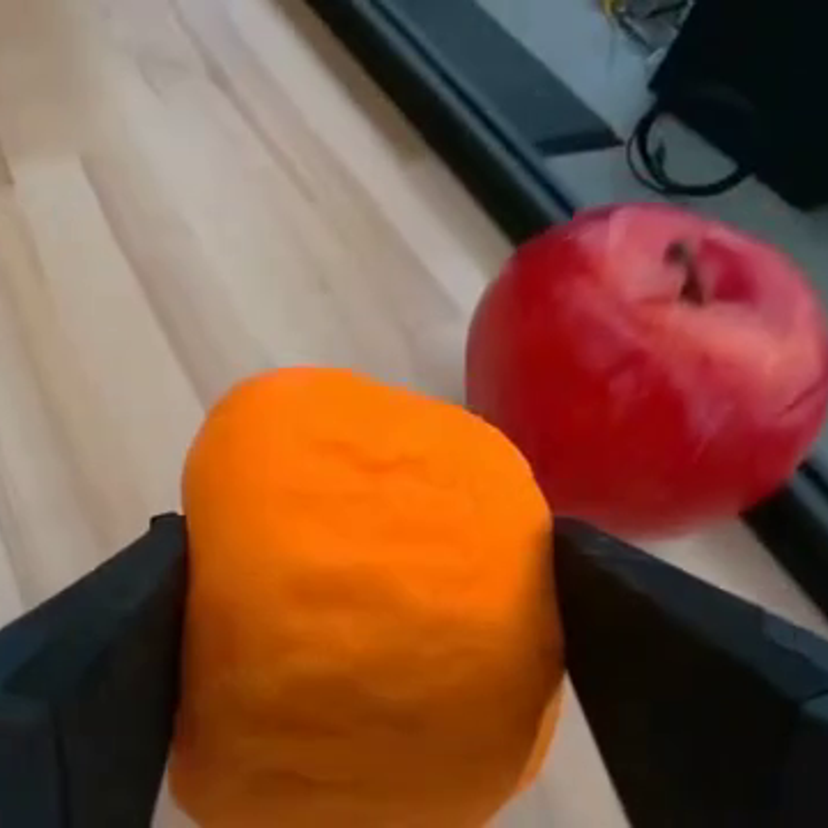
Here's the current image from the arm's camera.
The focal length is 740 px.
Operator: fingertips to the right of the red apple at (649, 357)?
Robot: No.
Operator: where is the orange at (362, 573) relative to the red apple at (649, 357) in camera left/right, up/down, forward/back terms? A rough figure will do.
Robot: Left by 6 centimeters, down by 3 centimeters, back by 6 centimeters.
